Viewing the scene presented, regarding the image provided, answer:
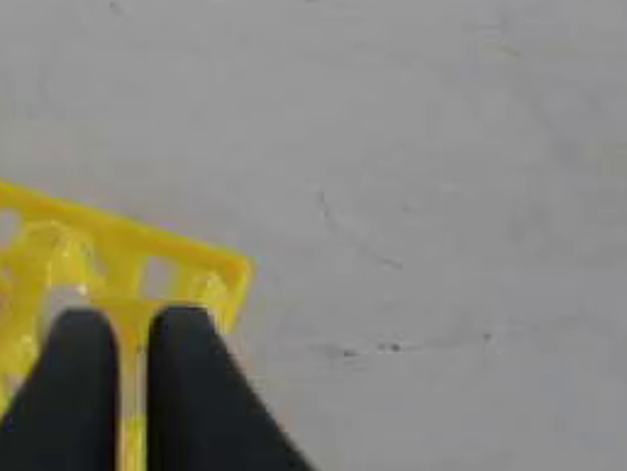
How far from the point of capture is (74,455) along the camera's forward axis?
0.089 metres

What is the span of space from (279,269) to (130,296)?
2.08 inches

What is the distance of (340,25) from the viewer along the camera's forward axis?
487 mm

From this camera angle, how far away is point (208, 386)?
0.100 m

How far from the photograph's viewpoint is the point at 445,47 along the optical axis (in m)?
0.483

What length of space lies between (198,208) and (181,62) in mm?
84

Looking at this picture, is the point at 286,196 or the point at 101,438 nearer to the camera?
the point at 101,438

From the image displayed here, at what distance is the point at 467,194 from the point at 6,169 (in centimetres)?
15.5

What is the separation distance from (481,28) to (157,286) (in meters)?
0.204

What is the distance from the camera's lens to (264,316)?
0.364 metres

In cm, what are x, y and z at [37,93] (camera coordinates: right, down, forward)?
(-10.0, -5.1, 43.0)

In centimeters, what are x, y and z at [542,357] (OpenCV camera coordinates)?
(6.4, 3.4, 36.6)

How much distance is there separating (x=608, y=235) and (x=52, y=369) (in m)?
0.329

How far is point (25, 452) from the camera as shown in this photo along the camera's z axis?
3.49 inches

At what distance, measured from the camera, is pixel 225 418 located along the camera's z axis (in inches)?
3.77

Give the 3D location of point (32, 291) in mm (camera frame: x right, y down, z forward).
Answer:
(-76, 16, 326)

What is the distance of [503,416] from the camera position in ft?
1.143

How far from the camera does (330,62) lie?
18.34 inches

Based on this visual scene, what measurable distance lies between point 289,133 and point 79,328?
32.4cm
